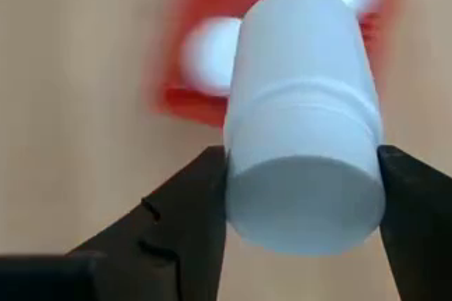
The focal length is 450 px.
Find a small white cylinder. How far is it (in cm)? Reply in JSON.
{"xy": [303, 124], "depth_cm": 9.4}
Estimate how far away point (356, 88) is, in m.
0.106
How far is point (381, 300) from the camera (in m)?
0.302
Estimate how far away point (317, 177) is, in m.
0.090
